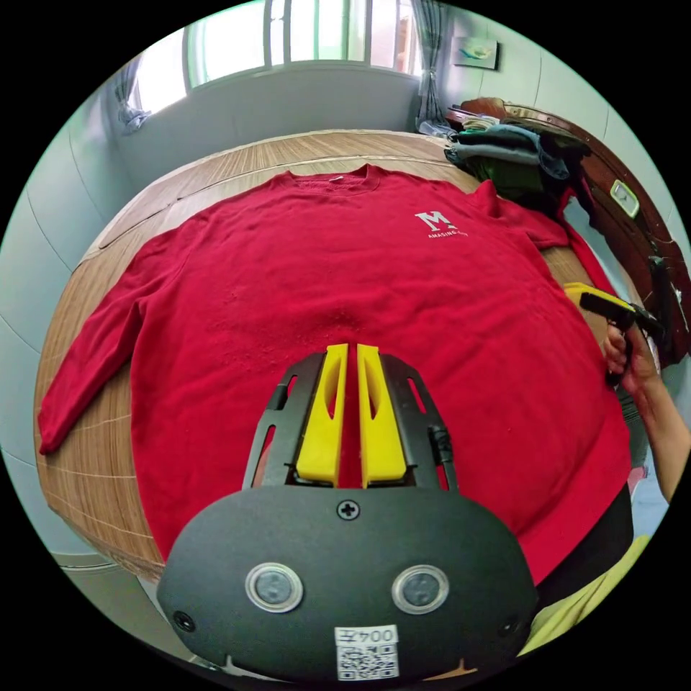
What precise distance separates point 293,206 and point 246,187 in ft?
0.731

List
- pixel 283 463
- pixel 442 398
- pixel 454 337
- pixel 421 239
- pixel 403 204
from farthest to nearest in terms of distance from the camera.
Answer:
pixel 403 204 → pixel 421 239 → pixel 454 337 → pixel 442 398 → pixel 283 463

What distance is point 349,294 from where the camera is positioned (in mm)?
209

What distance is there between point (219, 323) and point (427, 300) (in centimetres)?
23.1

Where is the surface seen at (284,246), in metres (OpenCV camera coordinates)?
(-0.083, -0.140, 0.239)

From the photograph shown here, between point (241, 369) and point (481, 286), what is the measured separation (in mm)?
301

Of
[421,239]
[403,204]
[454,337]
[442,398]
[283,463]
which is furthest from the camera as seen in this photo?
[403,204]

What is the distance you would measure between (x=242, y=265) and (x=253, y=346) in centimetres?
12.3

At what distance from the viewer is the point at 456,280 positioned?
0.760ft

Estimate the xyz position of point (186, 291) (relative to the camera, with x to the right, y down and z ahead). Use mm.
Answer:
(-205, -78, 204)

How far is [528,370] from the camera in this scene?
0.578ft

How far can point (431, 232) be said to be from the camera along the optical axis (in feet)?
0.900

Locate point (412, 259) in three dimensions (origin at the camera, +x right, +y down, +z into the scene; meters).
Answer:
(0.085, -0.122, 0.242)

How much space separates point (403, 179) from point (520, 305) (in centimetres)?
38.5

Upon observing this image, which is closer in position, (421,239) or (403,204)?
(421,239)

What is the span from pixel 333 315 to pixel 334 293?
0.097ft

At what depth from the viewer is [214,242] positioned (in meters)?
0.246

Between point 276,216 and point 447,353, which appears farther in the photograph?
point 276,216

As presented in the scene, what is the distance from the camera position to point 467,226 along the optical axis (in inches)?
11.63

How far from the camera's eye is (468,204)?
1.077ft

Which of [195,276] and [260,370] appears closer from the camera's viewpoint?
[260,370]

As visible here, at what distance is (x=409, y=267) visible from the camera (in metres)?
0.235

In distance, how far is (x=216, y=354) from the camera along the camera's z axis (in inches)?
6.92
